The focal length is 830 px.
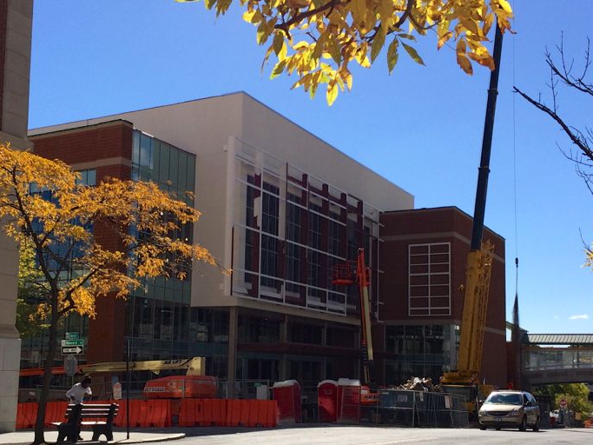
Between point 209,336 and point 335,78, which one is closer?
point 335,78

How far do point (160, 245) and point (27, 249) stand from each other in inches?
649

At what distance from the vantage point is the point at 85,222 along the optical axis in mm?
21418

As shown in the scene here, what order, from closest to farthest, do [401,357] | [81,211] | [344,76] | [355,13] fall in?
[355,13] → [344,76] → [81,211] → [401,357]

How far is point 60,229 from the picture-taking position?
20.2 meters

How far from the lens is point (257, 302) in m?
48.1

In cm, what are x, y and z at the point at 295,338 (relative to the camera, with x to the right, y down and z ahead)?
(-6, 779, 5590)

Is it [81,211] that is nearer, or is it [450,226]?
[81,211]

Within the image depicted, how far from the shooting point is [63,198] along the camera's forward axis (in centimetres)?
2006

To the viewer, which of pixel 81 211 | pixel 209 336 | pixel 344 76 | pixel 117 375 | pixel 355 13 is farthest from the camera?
pixel 209 336

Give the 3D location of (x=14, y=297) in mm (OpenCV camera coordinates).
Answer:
(-8023, 2134, 23500)

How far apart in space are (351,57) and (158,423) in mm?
25234

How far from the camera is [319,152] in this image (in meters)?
57.2

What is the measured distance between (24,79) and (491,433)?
1856 centimetres

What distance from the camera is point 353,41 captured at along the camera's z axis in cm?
515

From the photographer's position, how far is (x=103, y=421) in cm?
2072

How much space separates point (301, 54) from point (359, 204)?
5631cm

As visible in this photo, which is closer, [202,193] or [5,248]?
[5,248]

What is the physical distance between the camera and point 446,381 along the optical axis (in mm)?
39007

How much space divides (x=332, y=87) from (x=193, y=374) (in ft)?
103

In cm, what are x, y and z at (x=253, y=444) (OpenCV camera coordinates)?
(-100, 520, 1940)

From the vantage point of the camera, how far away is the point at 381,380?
211 feet

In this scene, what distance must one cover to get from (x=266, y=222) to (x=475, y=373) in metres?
16.5
